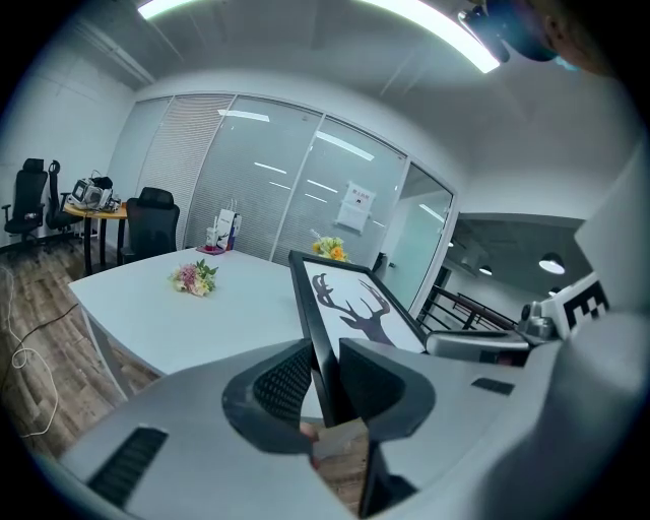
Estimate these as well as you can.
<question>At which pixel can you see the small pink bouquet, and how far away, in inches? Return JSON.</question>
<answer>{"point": [191, 278], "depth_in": 16.4}</answer>
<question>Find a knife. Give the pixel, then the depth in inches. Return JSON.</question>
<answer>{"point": null, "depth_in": null}</answer>
